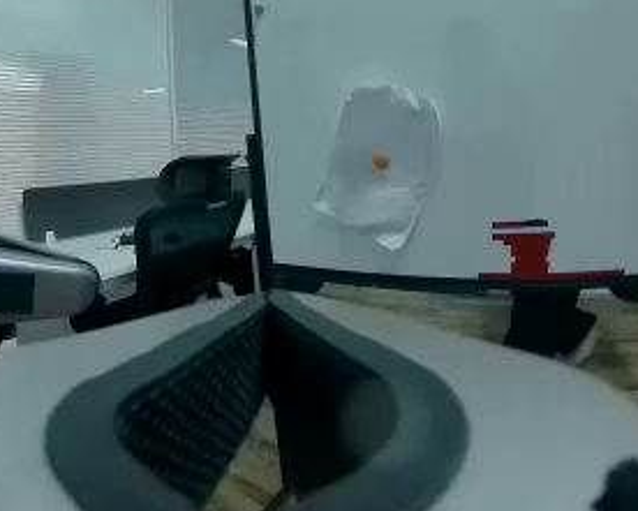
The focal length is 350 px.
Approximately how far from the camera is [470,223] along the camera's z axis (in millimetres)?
621

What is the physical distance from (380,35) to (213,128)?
6.112ft

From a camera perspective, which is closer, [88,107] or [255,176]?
[255,176]

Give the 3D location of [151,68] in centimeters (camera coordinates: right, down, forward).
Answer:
(-98.9, -105.1, 168.3)

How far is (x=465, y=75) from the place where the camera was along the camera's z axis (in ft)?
1.766

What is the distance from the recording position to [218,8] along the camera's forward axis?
6.588ft

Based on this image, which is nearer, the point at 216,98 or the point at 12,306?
the point at 12,306

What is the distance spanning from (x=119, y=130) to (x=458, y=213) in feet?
5.750

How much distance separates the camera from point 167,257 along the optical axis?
3.620ft

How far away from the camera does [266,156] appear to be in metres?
0.784

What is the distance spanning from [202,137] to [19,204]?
120.1 centimetres

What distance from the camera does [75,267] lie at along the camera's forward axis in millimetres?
154

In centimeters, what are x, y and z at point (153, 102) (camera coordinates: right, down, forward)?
(-97.1, -84.6, 175.2)

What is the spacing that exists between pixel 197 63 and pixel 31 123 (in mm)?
1170

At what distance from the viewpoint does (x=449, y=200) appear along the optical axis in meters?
0.625

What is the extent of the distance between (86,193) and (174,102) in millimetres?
786

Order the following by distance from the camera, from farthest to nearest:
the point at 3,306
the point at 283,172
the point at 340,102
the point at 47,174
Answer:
the point at 47,174 → the point at 283,172 → the point at 340,102 → the point at 3,306

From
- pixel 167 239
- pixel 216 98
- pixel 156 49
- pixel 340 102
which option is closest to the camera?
pixel 340 102

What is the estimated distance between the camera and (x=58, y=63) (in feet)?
4.034

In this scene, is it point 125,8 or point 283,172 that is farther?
point 125,8

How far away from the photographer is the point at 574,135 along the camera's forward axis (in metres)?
0.495

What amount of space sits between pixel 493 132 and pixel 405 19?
0.867 feet

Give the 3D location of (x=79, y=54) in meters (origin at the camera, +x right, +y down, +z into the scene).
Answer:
(-1.223, -0.941, 1.302)
